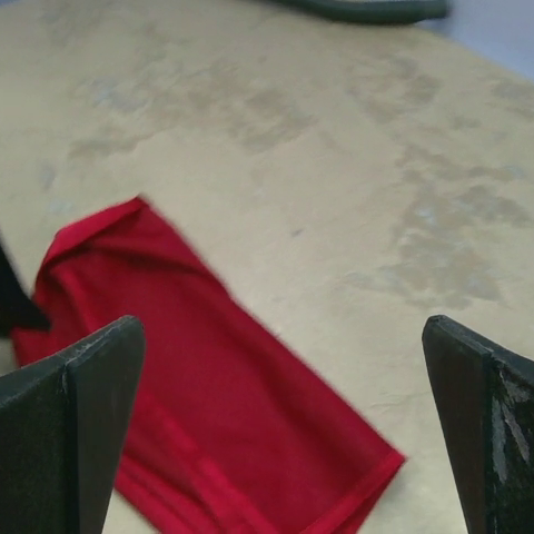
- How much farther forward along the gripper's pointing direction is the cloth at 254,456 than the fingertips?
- 1.0 centimetres
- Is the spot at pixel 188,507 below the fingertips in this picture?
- Yes
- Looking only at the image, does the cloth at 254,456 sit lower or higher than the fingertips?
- Lower
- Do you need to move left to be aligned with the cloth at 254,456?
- Yes
